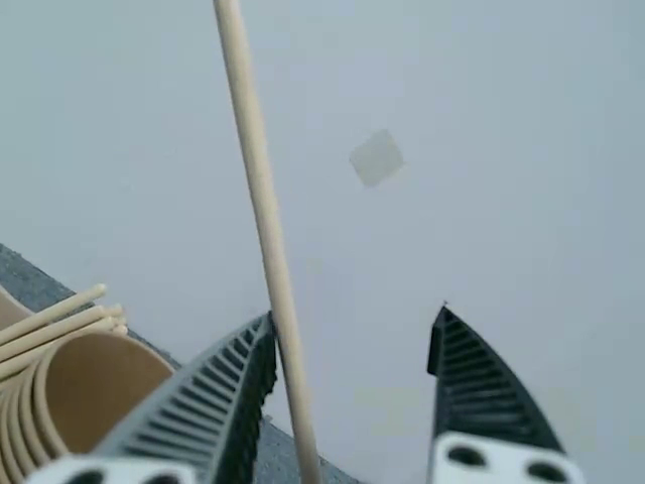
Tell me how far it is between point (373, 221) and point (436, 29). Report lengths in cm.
About 19.5 cm apart.
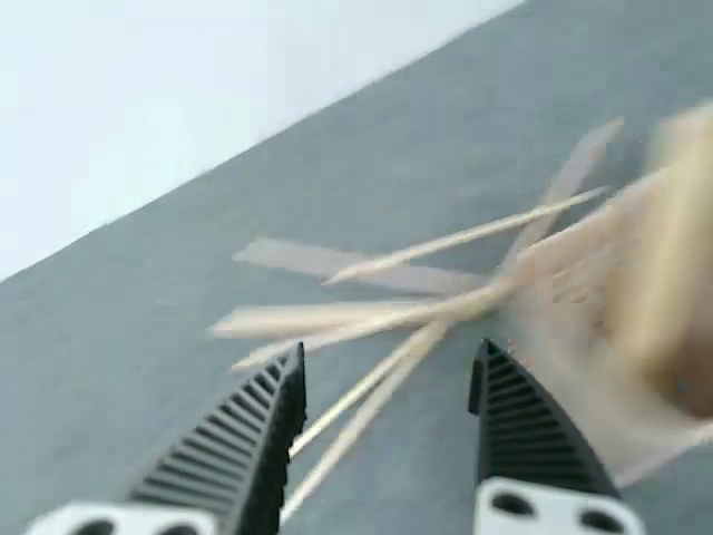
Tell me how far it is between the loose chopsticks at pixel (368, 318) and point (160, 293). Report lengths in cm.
About 14.7 cm apart.
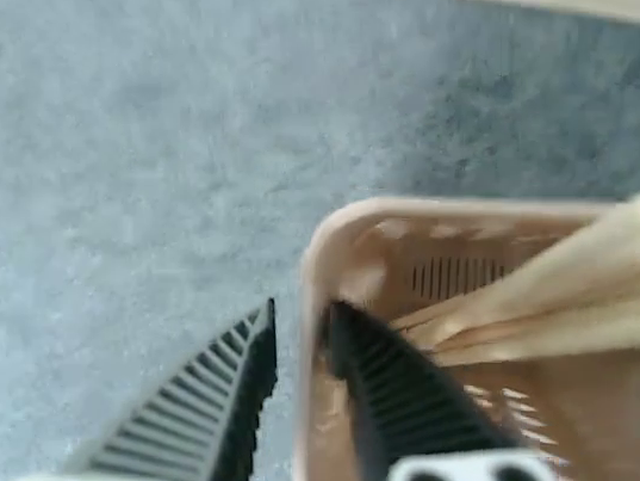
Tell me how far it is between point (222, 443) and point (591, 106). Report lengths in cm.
About 21.8 cm apart.
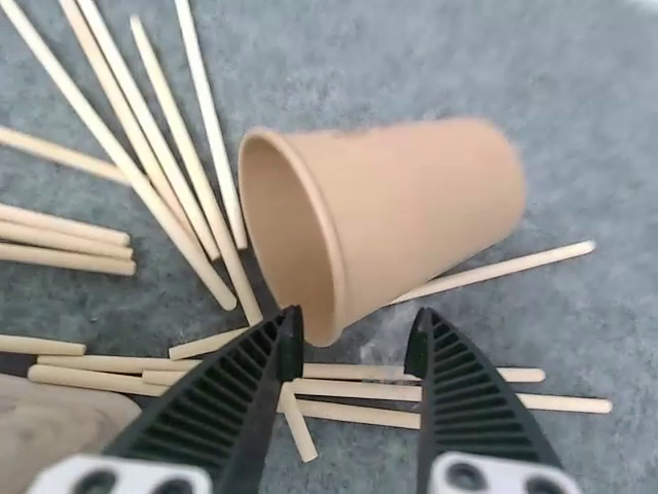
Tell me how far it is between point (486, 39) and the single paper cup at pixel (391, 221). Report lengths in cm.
About 16.6 cm apart.
